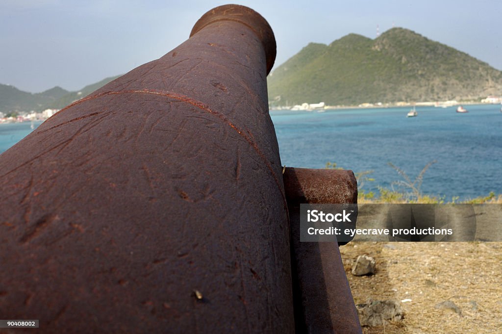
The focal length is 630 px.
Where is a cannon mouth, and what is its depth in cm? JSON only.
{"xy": [247, 21], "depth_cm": 288.9}
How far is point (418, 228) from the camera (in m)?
3.82
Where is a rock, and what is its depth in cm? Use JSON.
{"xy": [379, 312], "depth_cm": 282.6}
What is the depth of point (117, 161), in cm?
156.5
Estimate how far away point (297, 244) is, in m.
2.16
